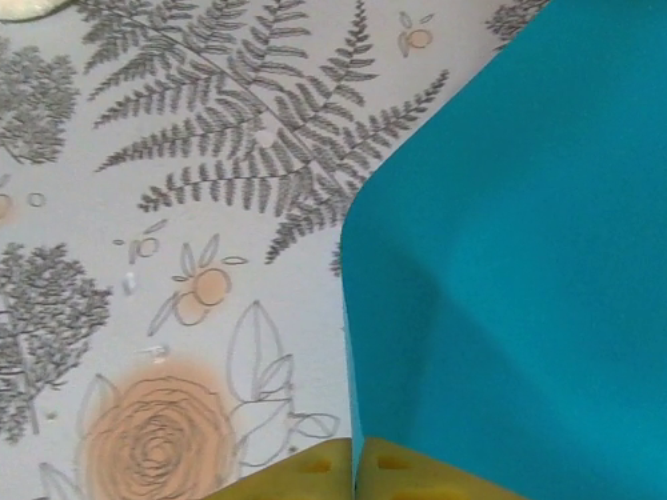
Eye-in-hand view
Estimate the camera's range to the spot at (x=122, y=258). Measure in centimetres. 15.2 cm from the camera.
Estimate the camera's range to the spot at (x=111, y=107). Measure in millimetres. The spot at (x=111, y=107) sits about 177 mm away.
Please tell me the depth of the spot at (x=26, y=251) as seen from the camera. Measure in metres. I'd say 0.159 m.
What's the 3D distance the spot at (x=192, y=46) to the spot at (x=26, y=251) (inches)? Just about 3.4 in.
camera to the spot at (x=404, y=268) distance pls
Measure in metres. Approximately 0.130 m.
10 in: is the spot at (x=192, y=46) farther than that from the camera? No
